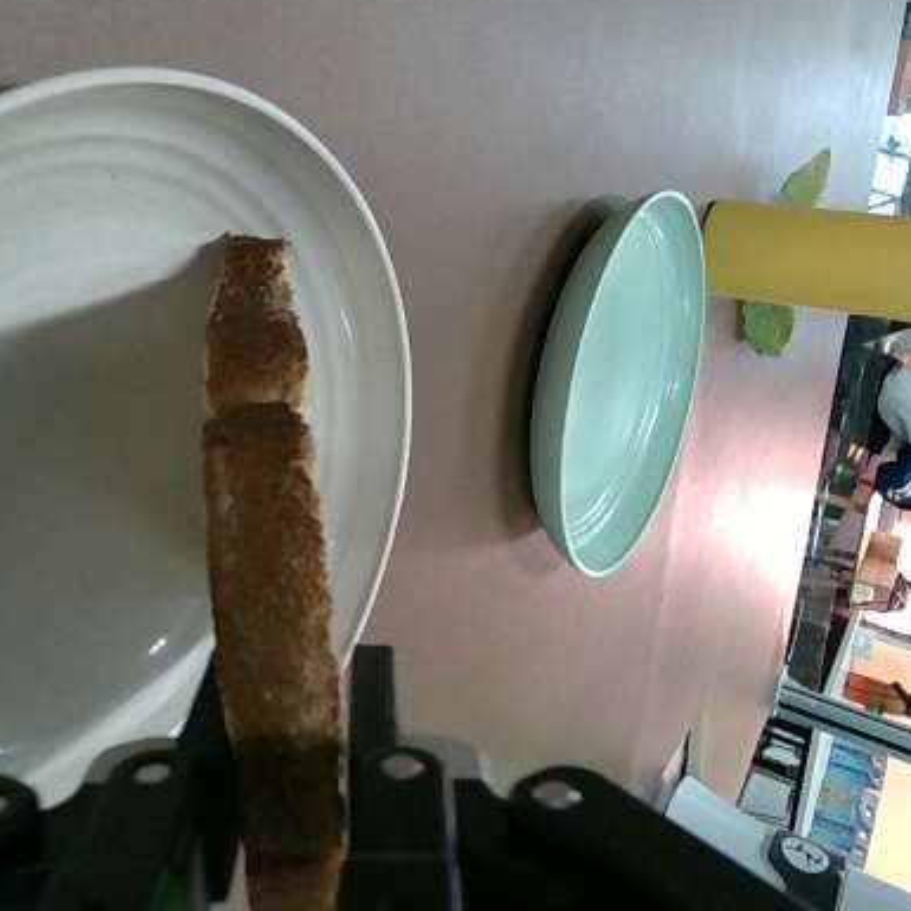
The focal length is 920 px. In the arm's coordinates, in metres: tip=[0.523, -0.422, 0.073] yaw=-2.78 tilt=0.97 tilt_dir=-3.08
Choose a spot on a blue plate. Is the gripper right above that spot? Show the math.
Blue plate: at (618, 377)
Spot straight below the gripper: (57, 575)
Gap right in the picture ~ 0.364 m
Gap up in the picture ~ -0.070 m, after correcting for the viewing angle (in raw pixels, the point is above the landing spot)
Picture right, in the arm's axes = (cos(yaw), sin(yaw)) = (cos(-2.78), sin(-2.78)) = (-0.935, -0.354)
Picture up, in the arm's axes = (-sin(yaw), cos(yaw)) = (0.354, -0.935)
Move = gap right * picture right + gap up * picture up = 0.364 * (-0.935, -0.354) + (-0.070) * (0.354, -0.935) = (-0.365, -0.063) m
New position = tip + move = (0.523, -0.422) + (-0.365, -0.063) = (0.158, -0.485) m
Distance to move = sqrt((-0.365)**2 + (-0.063)**2) = 0.370 m
Lined up (within 0.02 m)? 0.370 >= 0.02, so no
